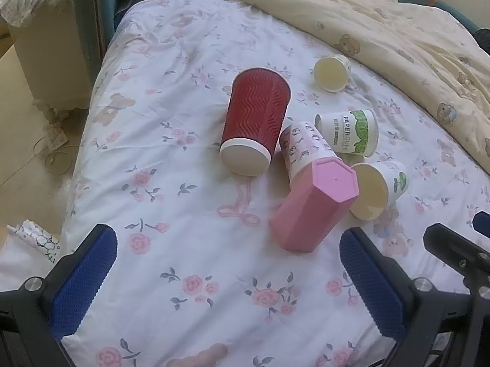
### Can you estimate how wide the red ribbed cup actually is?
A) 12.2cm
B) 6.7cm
B) 6.7cm

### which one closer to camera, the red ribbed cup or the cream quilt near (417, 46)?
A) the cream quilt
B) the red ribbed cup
B) the red ribbed cup

